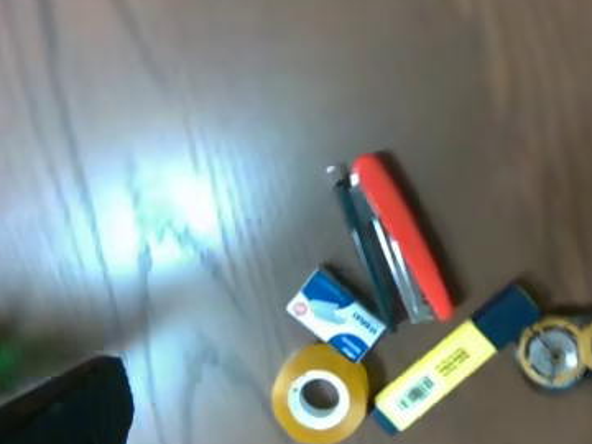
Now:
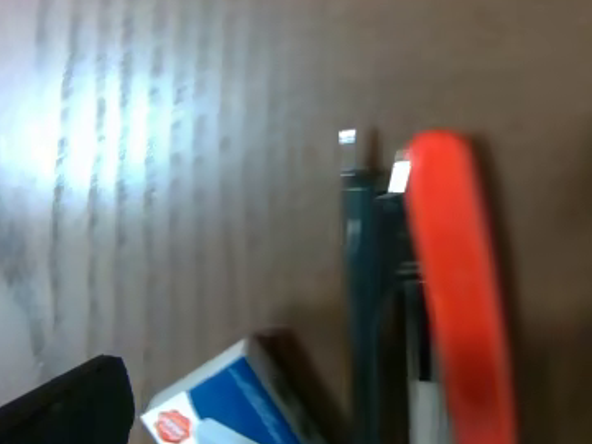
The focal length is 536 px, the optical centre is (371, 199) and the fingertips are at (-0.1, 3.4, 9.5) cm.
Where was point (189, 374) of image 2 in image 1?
[301, 285]
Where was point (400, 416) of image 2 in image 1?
[388, 275]
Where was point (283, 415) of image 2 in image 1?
[342, 289]
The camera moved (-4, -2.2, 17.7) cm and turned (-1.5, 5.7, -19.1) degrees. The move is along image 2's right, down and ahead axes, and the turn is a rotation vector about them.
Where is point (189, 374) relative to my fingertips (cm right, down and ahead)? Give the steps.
In image 1: (301, 285)
Lens distortion: small
With the camera's turn undone = (301, 285) rotated by (1.5, -5.7, 19.1) degrees = (225, 236)
Disparity in y = 236 − 374 = -138 px
Pixels from centre = 236 − 199 = 37 px
Depth = (focal length × move down − pixels from centre × move ahead) ÷ disparity = (536 × (-2.2) − 37 × 17.7) ÷ (-138) = (-1179.2 − 654.9) ÷ (-138) = -1834.1 ÷ (-138) = 13.3 cm
Right of the camera = (x − centre x) × depth ÷ focal length = (189 − 371) × 13.3 ÷ 536 = -4.5 cm
Down from the camera = (y − centre y) × depth ÷ focal length = (374 − 199) × 13.3 ÷ 536 = 4.3 cm
Offset = (right, down, depth) − fingertips = (-4.5, 4.3, 13.3) − (-0.1, 3.4, 9.5) = (-4.4, 0.9, 3.8) cm
Between the fingers? no
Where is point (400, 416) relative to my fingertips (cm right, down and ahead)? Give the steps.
In image 1: (388, 275)
Lens distortion: small
With the camera's turn undone = (388, 275) rotated by (1.5, -5.7, 19.1) degrees = (312, 254)
Disparity in y = 254 − 416 = -162 px
Pixels from centre = 254 − 199 = 55 px
Depth = (focal length × move down − pixels from centre × move ahead) ÷ disparity = (536 × (-2.2) − 55 × 17.7) ÷ (-162) = (-1179.2 − 973.5) ÷ (-162) = -2152.7 ÷ (-162) = 13.3 cm
Right of the camera = (x − centre x) × depth ÷ focal length = (400 − 371) × 13.3 ÷ 536 = 0.7 cm
Down from the camera = (y − centre y) × depth ÷ focal length = (416 − 199) × 13.3 ÷ 536 = 5.4 cm
Offset = (right, down, depth) − fingertips = (0.7, 5.4, 13.3) − (-0.1, 3.4, 9.5) = (0.8, 2.0, 3.8) cm
Between the fingers? no
